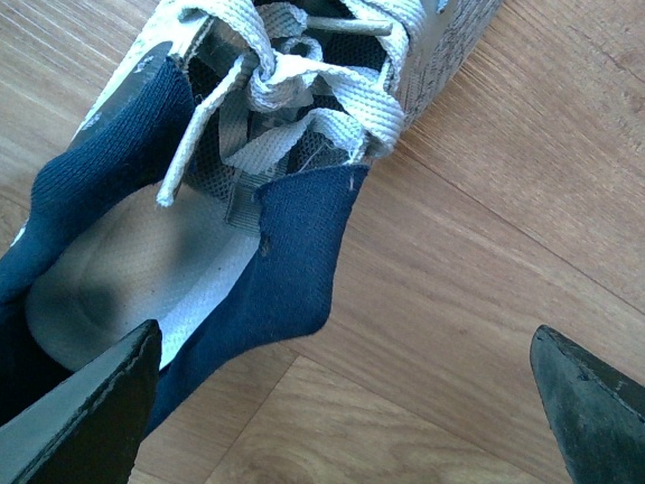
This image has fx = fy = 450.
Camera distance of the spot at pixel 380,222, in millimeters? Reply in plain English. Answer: In camera coordinates, the spot at pixel 380,222 has a depth of 207 millimeters.
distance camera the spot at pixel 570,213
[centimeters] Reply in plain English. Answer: The spot at pixel 570,213 has a depth from the camera of 21.2 centimeters.
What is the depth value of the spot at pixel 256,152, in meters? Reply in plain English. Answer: Along the camera's viewing axis, the spot at pixel 256,152 is 0.117 meters out.
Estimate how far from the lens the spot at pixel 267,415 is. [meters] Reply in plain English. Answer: Along the camera's viewing axis, the spot at pixel 267,415 is 0.239 meters out.
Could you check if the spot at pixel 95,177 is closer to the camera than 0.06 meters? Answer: no
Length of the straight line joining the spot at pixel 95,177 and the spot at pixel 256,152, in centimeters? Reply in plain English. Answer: Between the spot at pixel 95,177 and the spot at pixel 256,152, the distance is 4.1 centimeters.
